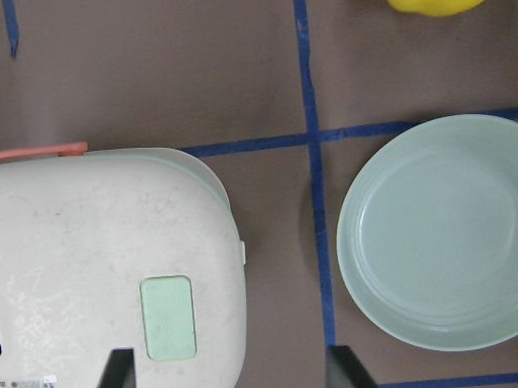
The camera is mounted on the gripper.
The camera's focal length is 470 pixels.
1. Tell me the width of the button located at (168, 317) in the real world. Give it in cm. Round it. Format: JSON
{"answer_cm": 3}
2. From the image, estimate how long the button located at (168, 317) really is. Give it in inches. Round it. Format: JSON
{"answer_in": 2}
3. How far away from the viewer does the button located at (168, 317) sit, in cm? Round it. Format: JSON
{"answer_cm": 24}
